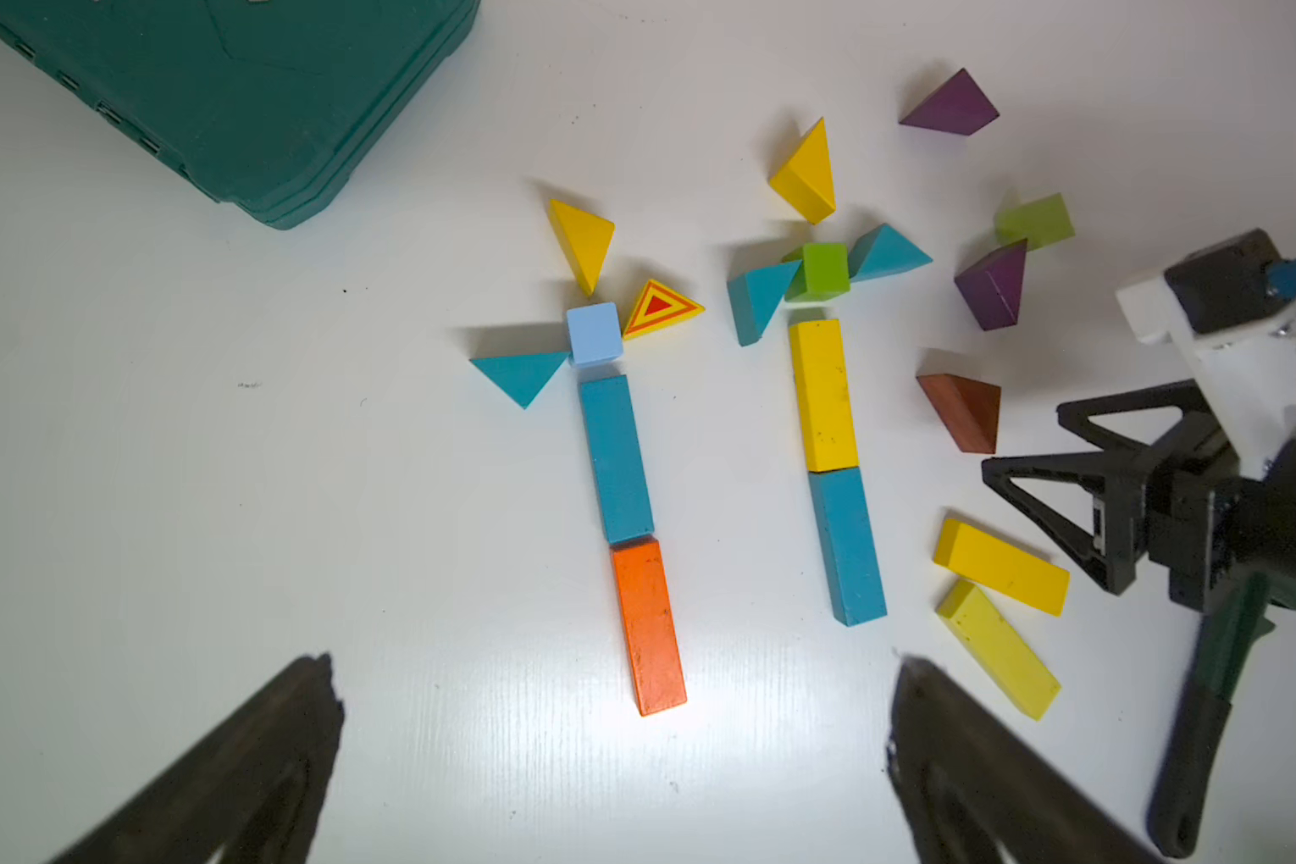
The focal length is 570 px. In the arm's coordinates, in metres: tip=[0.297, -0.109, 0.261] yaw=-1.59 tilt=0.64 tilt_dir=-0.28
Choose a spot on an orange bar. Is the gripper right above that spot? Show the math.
Orange bar: at (647, 627)
Spot straight below the gripper: (534, 520)
Offset right in the image: about 0.065 m
Offset up in the image: about -0.057 m
Image right, in the arm's axes = (cos(yaw), sin(yaw)) = (cos(-1.59), sin(-1.59)) = (-0.019, -1.000)
Image up, in the arm's axes = (-sin(yaw), cos(yaw)) = (1.000, -0.019)
Move = offset right * image right + offset up * image up = 0.065 * (-0.019, -1.000) + (-0.057) * (1.000, -0.019) = (-0.058, -0.064) m
New position = tip + move = (0.297, -0.109) + (-0.058, -0.064) = (0.239, -0.173) m
Distance to move = sqrt((-0.058)^2 + (-0.064)^2) = 0.086 m
Lined up (within 0.02 m)? 0.086 >= 0.02, so no
